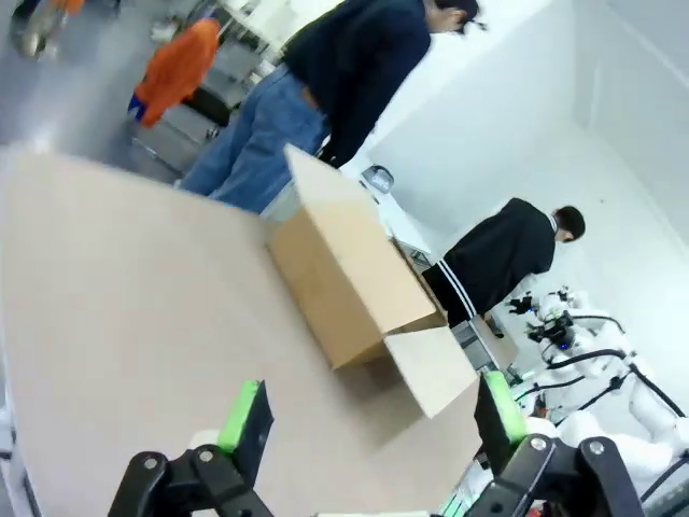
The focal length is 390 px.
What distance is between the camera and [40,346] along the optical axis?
9.40 inches

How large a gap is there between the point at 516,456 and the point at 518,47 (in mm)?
2603

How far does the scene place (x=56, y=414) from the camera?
21.8 cm

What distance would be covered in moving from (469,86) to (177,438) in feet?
7.875

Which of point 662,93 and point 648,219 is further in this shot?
point 648,219

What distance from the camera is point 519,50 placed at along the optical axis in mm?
2040

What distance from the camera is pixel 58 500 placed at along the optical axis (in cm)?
17.6

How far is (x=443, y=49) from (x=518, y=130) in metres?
1.163

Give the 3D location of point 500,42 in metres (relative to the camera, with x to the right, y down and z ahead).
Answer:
(0.893, -1.276, 1.882)

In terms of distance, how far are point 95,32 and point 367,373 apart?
10.482 feet

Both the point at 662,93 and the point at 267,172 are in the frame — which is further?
the point at 662,93

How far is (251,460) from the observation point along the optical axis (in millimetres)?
104

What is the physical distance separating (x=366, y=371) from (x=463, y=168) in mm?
2607

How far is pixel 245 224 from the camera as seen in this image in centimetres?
61.8

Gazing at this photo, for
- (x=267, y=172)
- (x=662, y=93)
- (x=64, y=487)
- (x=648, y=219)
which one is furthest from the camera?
(x=648, y=219)

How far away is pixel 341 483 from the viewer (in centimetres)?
40.6

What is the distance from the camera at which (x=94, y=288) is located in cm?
31.8

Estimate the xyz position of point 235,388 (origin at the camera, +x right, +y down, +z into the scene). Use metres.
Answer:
(-0.115, 0.130, 0.385)

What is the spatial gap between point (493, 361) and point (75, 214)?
6.144 ft

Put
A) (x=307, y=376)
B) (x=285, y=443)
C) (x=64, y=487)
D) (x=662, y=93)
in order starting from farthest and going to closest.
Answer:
(x=662, y=93)
(x=307, y=376)
(x=285, y=443)
(x=64, y=487)

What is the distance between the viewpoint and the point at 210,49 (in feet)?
5.453

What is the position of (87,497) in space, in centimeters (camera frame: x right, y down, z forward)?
(-18.0, 16.2, 19.6)

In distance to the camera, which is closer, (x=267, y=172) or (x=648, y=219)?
(x=267, y=172)
